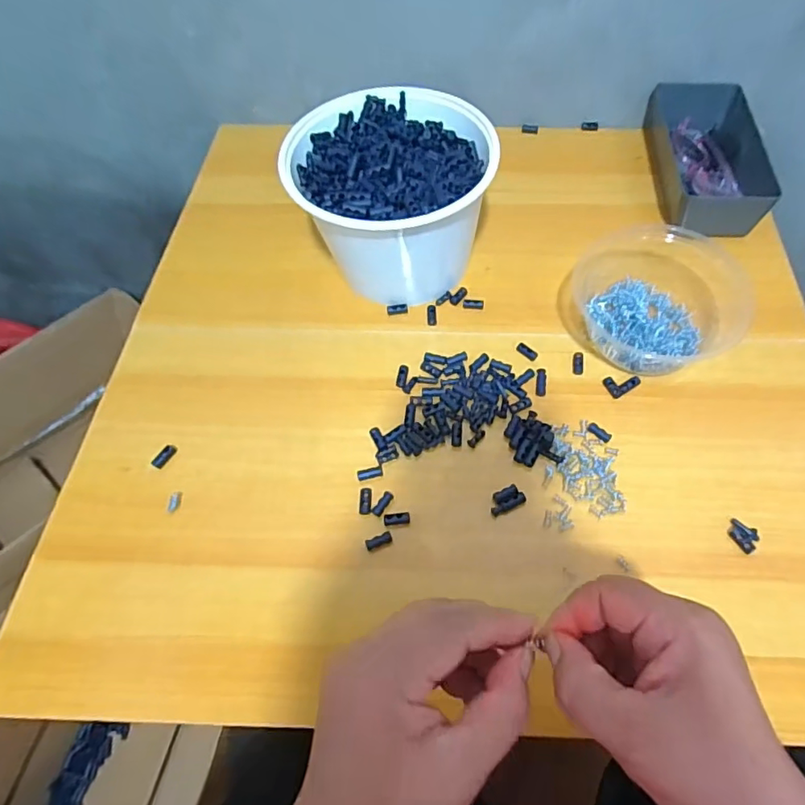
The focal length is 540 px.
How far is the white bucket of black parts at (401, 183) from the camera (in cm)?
46.9
